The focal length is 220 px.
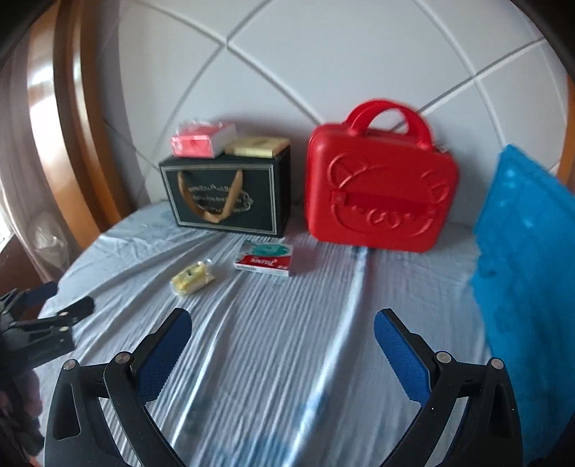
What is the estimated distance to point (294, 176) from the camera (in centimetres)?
53.4

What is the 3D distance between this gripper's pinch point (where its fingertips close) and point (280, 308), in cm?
23.1

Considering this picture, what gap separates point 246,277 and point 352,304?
0.194 meters

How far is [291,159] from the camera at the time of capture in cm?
50.6

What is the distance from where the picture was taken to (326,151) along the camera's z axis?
0.325m

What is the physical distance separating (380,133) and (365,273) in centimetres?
26.1

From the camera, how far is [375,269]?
1.328 ft

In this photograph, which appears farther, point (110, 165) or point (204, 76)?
point (110, 165)

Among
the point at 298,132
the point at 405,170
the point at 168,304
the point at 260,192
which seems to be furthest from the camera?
the point at 298,132

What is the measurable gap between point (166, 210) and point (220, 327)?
43.3cm

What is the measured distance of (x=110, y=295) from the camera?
355 mm

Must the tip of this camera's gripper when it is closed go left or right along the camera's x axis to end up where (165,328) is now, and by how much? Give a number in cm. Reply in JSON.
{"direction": "left", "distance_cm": 5.5}

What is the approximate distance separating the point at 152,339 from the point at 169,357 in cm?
1.2

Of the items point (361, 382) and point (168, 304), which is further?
point (168, 304)

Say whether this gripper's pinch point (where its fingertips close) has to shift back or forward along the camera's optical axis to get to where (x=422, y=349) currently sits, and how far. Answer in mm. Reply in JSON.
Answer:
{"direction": "back", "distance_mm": 60}

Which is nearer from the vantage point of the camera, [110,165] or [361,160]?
[361,160]

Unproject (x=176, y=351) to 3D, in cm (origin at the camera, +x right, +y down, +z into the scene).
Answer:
(-5.1, 5.1, 8.8)

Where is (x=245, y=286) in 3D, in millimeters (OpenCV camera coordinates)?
(-68, 74, 384)

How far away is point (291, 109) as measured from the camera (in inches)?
16.88

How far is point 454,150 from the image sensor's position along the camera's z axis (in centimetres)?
39.4

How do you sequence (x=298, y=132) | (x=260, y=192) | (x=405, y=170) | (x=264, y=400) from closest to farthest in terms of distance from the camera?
1. (x=264, y=400)
2. (x=405, y=170)
3. (x=260, y=192)
4. (x=298, y=132)

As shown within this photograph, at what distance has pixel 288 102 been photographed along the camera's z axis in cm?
41.9

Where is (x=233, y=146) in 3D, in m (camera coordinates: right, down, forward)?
(-0.096, -0.188, 0.385)

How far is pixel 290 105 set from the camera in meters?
0.423

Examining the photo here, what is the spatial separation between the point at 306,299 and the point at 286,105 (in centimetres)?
40.9

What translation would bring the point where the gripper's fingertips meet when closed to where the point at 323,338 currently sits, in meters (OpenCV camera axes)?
(0.058, 0.103, 0.177)

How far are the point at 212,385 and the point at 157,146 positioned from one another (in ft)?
2.026
